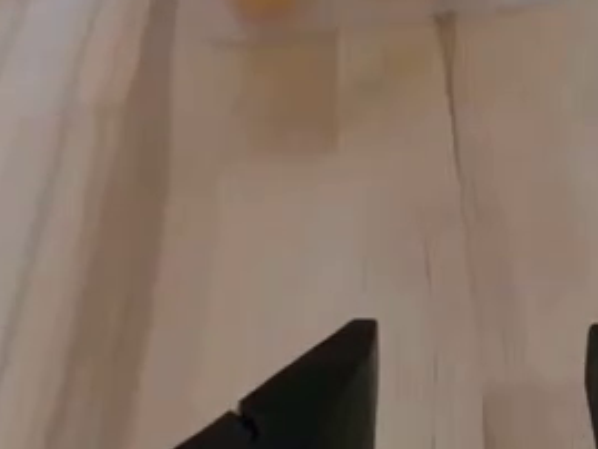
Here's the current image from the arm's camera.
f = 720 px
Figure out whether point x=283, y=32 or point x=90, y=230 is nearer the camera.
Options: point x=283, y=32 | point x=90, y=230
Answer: point x=90, y=230
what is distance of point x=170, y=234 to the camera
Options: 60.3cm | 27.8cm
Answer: 27.8cm
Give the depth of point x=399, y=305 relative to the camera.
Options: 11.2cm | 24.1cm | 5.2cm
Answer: 24.1cm
